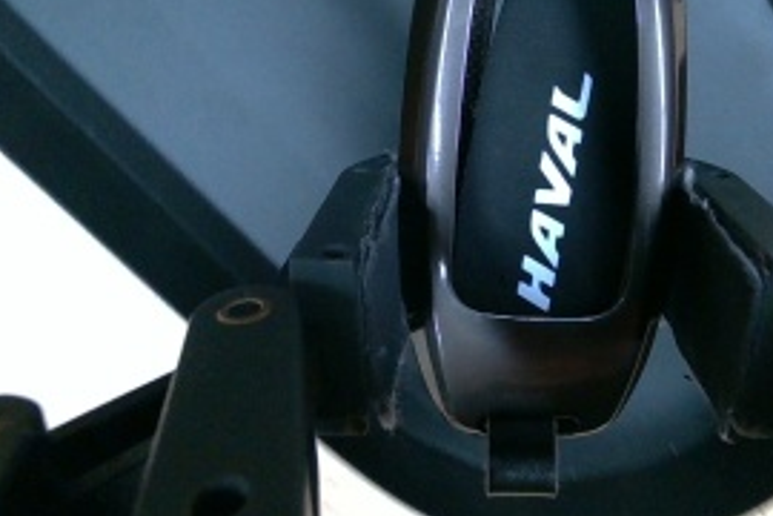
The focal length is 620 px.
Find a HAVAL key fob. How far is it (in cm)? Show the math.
Pixel: (539, 159)
Edge pixels: (402, 139), (679, 139)
Size in the image = 679 - 402 = 277 px
True size ≈ 3.6 cm
Depth = focal length * true size / size in the image = 620 * 3.6 / 277 = 8.1 cm
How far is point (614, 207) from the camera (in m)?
0.081
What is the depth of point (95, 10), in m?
0.132
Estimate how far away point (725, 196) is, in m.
0.081
